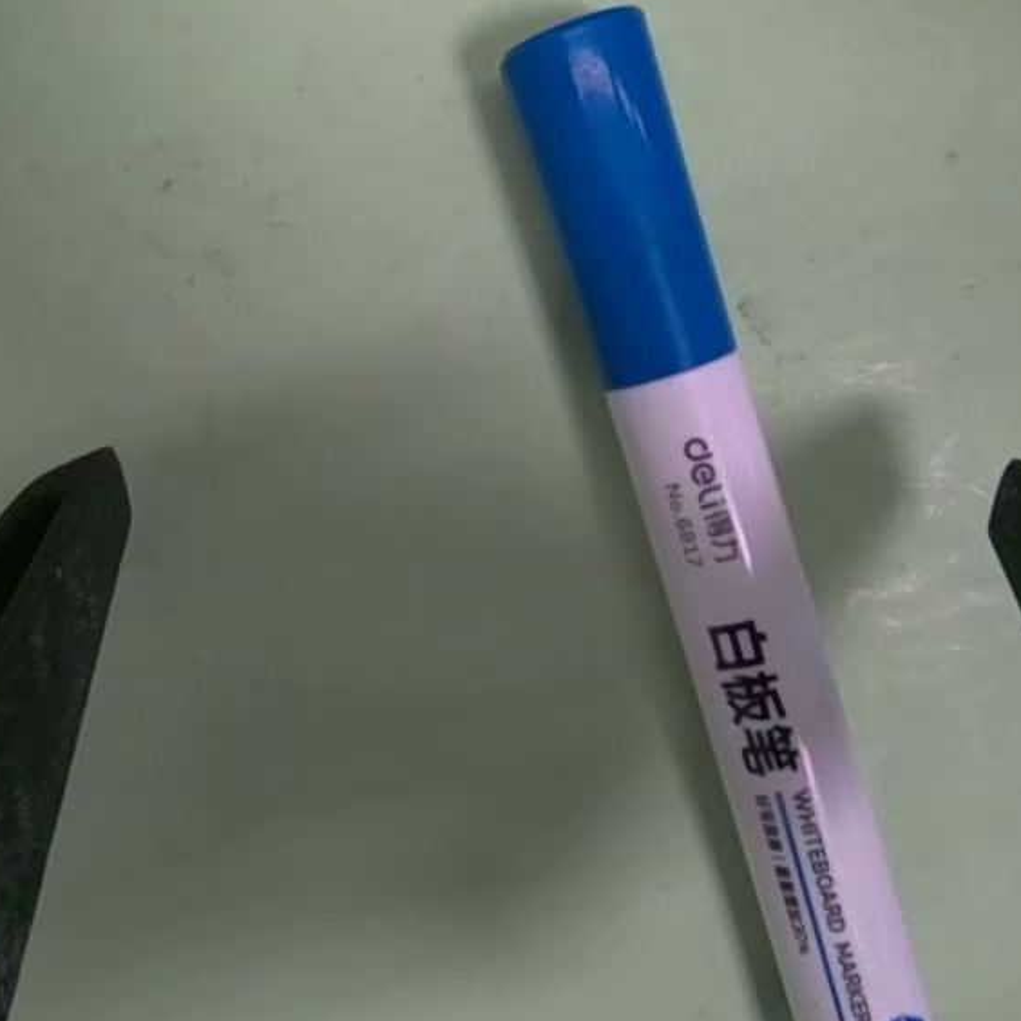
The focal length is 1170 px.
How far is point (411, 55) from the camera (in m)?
0.13
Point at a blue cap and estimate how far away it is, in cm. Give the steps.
Position in the image: (583, 69)
Edge pixels: (565, 21), (682, 370)
Span in the image = sqrt((682 - 565)^2 + (370 - 21)^2) = 368 px
True span ≈ 3.8 cm
Distance from the camera = focal length * true span / span in the image = 1170 * 3.8 / 368 = 12.1 cm
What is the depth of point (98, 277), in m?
0.14
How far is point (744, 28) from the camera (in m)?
0.13
